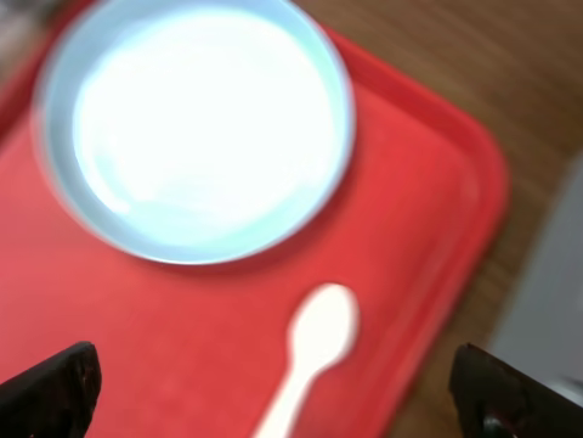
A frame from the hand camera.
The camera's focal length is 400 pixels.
Question: Which horizontal and vertical shift centers the end effector on the light blue plate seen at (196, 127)? In centimeters, please. Digits only. Positive means right and up.
Answer: -5.2, 1.9

Question: I need the approach-axis distance from the fingertips to the red serving tray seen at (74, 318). In centimeters, please. Digits only.
Answer: 11.5

Question: Compute the distance from the fingertips to the white spoon. In centimeters, please. Digits only.
Answer: 14.3

Question: Tell me how much farther the gripper must advance to line up with the light blue plate. In centimeters, please. Digits only.
Answer: 18.1

Question: If the gripper were to line up with the red serving tray, would it shift left or right?
Answer: left

